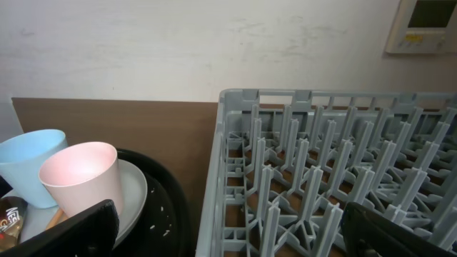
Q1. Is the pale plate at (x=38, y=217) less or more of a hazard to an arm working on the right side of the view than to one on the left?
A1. Less

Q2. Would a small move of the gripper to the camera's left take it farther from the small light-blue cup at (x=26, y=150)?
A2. No

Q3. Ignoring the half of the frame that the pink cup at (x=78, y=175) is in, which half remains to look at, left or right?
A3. Right

